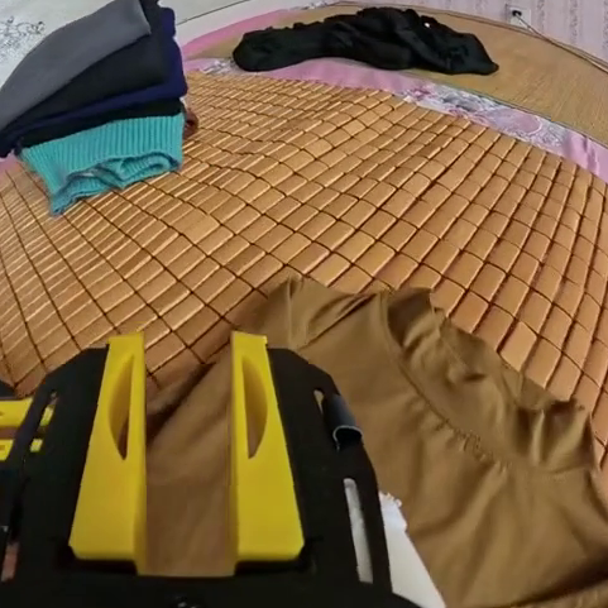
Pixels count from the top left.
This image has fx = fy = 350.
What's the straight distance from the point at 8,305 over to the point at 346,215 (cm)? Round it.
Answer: I'd say 39cm.
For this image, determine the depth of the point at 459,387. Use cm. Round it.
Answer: 23cm, roughly.
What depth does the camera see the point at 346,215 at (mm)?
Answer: That's 350mm.
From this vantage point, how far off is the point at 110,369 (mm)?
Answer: Estimated at 84mm.
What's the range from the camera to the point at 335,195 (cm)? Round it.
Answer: 37cm from the camera.
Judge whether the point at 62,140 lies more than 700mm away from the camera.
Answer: no
